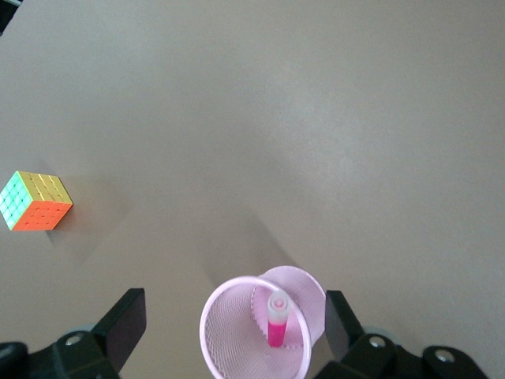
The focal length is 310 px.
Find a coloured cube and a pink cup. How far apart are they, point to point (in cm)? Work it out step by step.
Coloured cube: pixel (35, 201), depth ≈ 40.4 cm
Pink cup: pixel (236, 339), depth ≈ 27.5 cm
Offset across the image ≈ 30.0 cm
Depth offset = 40.4 − 27.5 = 12.9 cm
Total distance = √(offset across the image² + depth offset²) = √(30.0² + 12.9²) = 32.7 cm
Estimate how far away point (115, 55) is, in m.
0.443
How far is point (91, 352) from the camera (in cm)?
10.0
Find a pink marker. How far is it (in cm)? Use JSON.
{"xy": [275, 320], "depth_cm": 22.1}
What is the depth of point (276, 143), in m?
0.330
